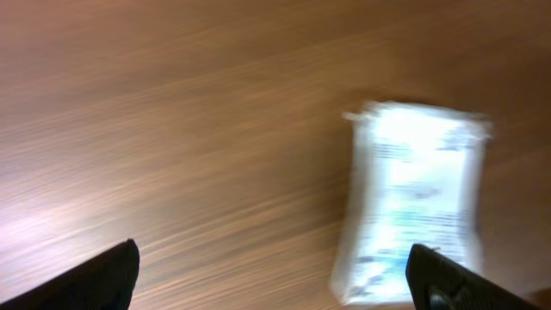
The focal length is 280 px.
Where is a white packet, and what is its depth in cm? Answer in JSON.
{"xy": [412, 202], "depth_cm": 16.9}
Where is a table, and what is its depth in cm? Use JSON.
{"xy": [172, 129], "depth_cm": 18.4}
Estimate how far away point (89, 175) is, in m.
0.180
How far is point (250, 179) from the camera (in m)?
0.185
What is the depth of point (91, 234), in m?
0.179
